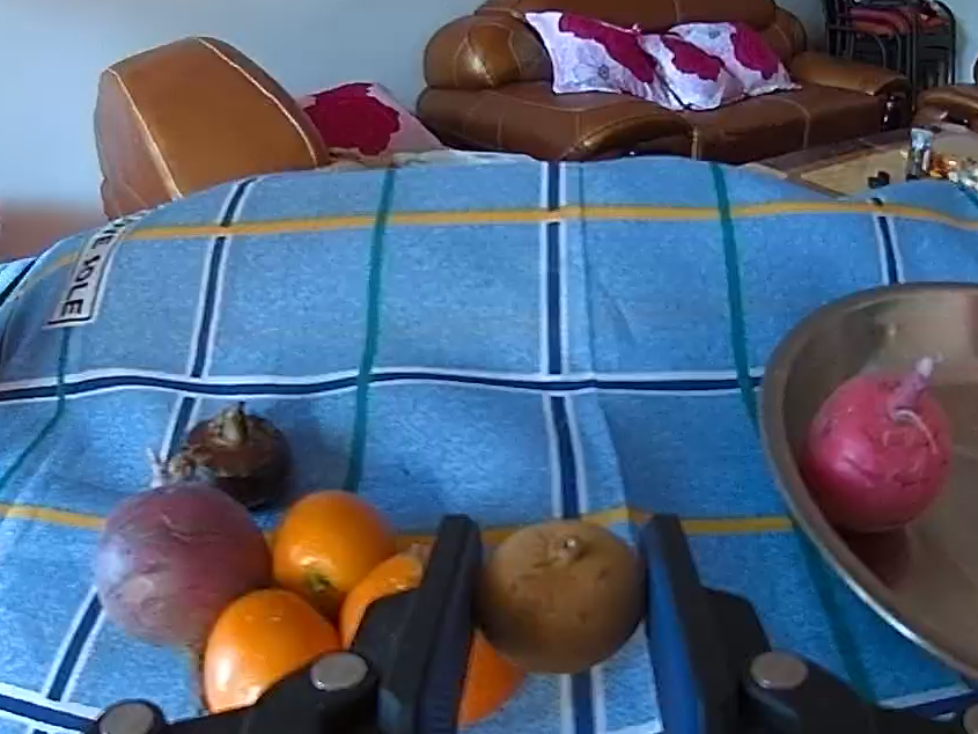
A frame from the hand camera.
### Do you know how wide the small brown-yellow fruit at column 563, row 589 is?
~2.4 centimeters.

